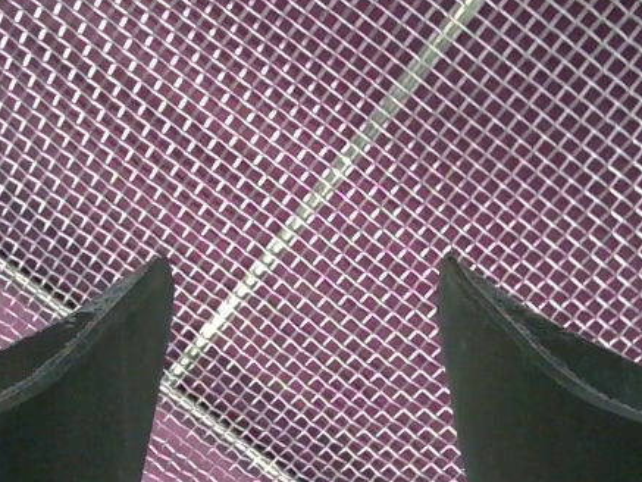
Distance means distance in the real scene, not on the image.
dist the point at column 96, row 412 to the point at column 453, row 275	2.9 inches
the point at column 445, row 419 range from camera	9.0 inches
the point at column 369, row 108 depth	7.9 inches
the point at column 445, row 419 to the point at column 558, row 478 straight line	6.0 inches
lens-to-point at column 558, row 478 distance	3.2 inches
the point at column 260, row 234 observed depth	8.5 inches
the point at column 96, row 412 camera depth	3.8 inches
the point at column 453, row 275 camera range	5.3 inches
